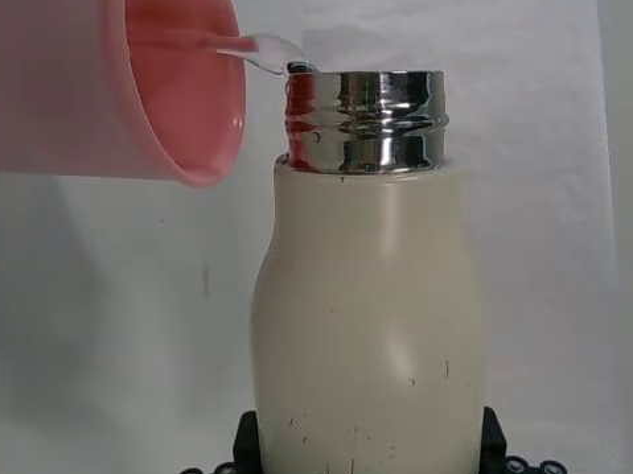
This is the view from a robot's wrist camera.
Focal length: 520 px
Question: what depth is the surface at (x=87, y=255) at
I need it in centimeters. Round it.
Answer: 22cm

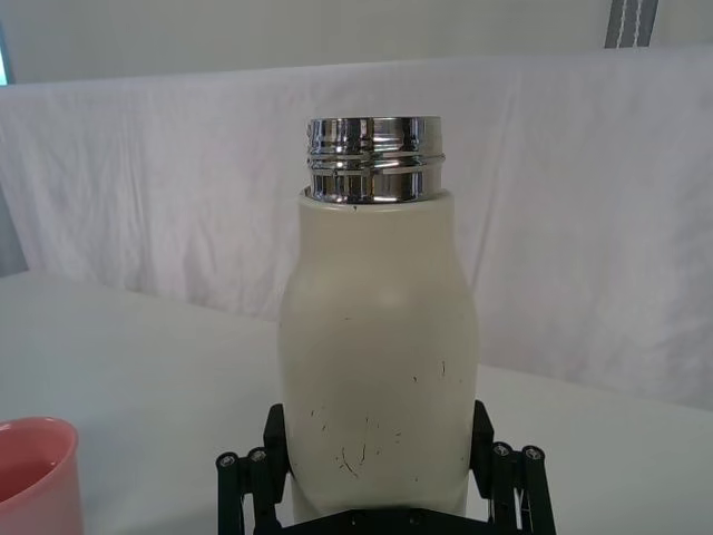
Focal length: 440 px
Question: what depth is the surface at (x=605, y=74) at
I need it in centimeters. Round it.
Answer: 39cm

